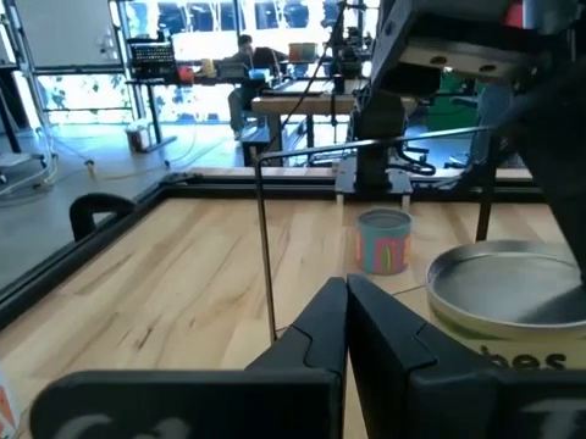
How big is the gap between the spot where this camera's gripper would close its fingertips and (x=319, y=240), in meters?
0.430

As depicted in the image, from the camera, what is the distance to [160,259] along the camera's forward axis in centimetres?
51.2

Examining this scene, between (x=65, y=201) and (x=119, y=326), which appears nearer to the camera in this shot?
(x=119, y=326)

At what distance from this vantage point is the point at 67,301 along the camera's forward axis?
1.426ft

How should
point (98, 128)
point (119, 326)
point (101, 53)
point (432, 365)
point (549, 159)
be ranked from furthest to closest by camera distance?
point (98, 128) > point (101, 53) > point (119, 326) > point (549, 159) > point (432, 365)

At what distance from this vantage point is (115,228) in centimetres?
57.7

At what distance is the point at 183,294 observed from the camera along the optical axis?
0.437 m

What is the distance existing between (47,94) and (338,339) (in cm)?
493.0

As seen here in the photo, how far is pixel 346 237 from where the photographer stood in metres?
0.545

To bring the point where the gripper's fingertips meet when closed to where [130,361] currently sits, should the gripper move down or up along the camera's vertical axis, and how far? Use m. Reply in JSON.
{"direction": "down", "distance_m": 0.104}

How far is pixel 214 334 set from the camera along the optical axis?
37.4 cm

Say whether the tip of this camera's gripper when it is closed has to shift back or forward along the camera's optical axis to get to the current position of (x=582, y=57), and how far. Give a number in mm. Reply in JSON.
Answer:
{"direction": "forward", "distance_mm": 36}

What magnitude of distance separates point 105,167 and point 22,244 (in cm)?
132.6

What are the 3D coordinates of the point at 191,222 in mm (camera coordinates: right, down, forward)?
(-157, 5, 615)

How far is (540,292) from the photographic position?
6.10 inches

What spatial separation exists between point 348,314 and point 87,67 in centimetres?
455.0

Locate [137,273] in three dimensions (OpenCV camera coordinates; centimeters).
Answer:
(-18.8, 6.6, 48.3)

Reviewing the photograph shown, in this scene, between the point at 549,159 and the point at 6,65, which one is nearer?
the point at 549,159

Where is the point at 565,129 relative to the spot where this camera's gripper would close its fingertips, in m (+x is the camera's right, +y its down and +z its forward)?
(0.093, -0.055, 0.041)

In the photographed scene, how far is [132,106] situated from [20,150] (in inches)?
42.88

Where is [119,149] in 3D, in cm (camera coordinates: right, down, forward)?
(-178.4, -72.0, 411.3)

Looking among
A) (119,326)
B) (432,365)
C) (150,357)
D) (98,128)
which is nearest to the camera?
(432,365)

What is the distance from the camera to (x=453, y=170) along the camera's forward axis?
71.8 centimetres

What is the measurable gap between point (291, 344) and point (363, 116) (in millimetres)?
563

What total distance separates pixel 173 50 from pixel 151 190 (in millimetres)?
3286

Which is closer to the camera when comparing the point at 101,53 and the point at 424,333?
the point at 424,333

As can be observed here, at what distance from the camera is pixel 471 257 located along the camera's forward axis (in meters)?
0.183
